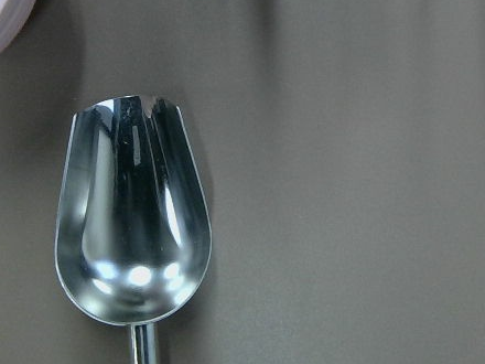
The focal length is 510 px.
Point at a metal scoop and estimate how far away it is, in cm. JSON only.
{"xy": [133, 229], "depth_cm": 33.5}
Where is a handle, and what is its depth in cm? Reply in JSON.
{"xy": [143, 334], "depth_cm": 31.8}
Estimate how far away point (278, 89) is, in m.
0.36
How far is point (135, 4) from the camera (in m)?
0.36
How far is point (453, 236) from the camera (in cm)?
36.8
